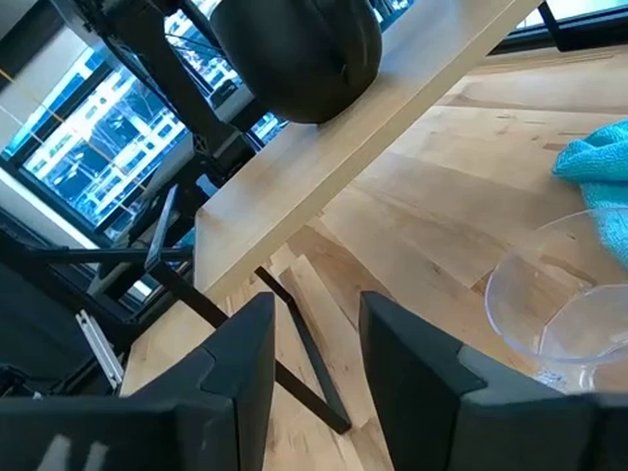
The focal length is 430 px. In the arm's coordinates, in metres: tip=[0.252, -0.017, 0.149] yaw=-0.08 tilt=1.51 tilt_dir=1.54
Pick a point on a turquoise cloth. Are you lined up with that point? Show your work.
Turquoise cloth: at (627, 164)
Where the gripper would land if it went straight down: below the picture
Error right in the picture ≈ 0.148 m
Error up in the picture ≈ 0.160 m
Picture right, in the arm's axes = (cos(yaw), sin(yaw)) = (cos(-0.08), sin(-0.08)) = (0.997, -0.080)
Picture up, in the arm's axes = (-sin(yaw), cos(yaw)) = (0.080, 0.997)
Move = error right · picture right + error up · picture up = 0.148 · (0.997, -0.080) + 0.160 · (0.080, 0.997) = (0.160, 0.148) m
New position = tip + move = (0.252, -0.017) + (0.160, 0.148) = (0.412, 0.131) m
Length of the move = √(0.160² + 0.148²) = 0.218 m
Lined up (within 0.02 m)? 0.218 ≥ 0.02, so no
